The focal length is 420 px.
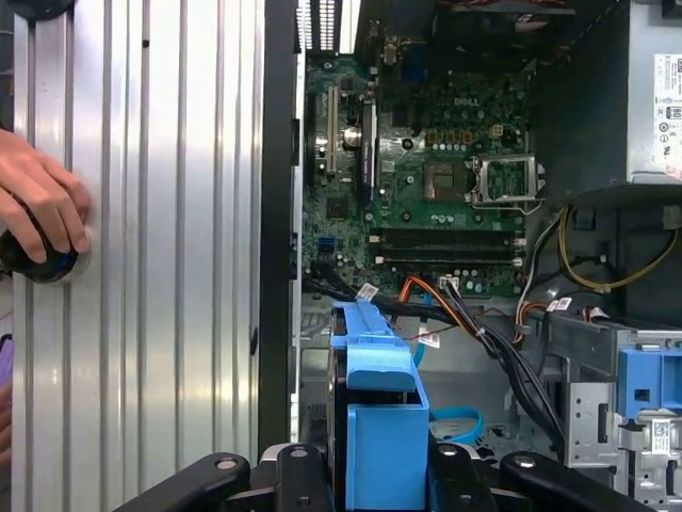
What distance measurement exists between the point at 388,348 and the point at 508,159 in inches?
14.29

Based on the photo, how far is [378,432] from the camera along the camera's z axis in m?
0.106

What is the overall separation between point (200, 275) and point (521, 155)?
35.2 cm

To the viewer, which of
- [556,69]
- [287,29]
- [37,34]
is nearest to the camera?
[287,29]

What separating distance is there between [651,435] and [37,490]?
0.575 m

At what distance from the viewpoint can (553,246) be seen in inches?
17.67

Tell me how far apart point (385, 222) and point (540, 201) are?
154 mm

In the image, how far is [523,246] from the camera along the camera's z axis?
1.392 feet

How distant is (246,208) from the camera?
45.3cm

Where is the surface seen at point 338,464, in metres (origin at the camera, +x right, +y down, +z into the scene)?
(0.000, 0.054, 0.111)

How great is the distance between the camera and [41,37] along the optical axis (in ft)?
1.465

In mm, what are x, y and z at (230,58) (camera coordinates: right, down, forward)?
(-116, -218, 452)

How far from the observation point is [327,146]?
1.388 ft

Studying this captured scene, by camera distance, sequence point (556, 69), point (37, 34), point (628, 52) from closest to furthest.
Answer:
point (628, 52)
point (556, 69)
point (37, 34)

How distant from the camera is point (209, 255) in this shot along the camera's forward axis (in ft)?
1.480

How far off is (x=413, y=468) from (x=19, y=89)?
0.547m

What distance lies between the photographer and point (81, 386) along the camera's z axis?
17.62 inches

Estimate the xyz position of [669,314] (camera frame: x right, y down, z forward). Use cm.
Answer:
(29.1, 4.7, 36.7)

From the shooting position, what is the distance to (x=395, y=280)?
1.415ft

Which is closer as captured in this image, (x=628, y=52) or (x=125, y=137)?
(x=628, y=52)

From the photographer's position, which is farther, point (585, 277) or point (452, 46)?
point (585, 277)

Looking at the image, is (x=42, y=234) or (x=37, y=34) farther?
(x=37, y=34)

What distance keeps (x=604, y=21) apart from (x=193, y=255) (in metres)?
0.423
